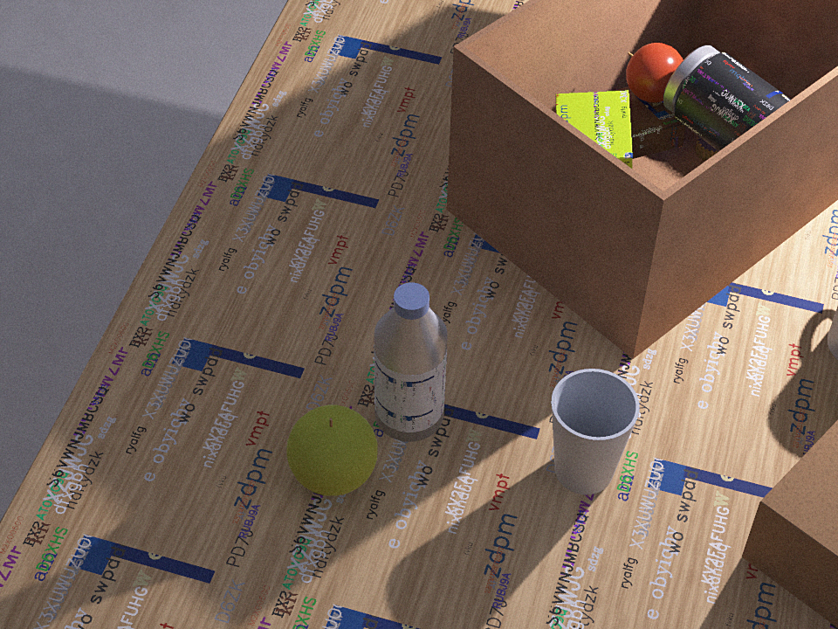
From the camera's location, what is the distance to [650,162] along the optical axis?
1696 millimetres

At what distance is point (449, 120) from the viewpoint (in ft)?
5.694

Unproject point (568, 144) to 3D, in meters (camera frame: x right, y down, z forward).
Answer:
(0.133, -0.150, 1.426)

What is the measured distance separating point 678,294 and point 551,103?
0.875 feet

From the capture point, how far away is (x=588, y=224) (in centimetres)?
146.9

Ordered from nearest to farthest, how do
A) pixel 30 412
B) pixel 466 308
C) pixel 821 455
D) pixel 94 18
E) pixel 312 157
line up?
1. pixel 821 455
2. pixel 466 308
3. pixel 312 157
4. pixel 30 412
5. pixel 94 18

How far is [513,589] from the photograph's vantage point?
4.509 feet

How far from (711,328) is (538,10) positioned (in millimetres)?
349

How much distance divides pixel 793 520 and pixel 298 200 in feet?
2.030

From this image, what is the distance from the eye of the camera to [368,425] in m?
1.410

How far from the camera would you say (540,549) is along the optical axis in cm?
139.9

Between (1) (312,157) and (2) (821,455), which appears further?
(1) (312,157)

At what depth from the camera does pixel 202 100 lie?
2.797 meters

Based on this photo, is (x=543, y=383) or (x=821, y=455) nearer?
(x=821, y=455)

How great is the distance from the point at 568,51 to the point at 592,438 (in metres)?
0.455

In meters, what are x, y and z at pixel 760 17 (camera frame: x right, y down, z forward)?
(0.361, -0.313, 1.701)

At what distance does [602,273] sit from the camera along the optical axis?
4.902 feet

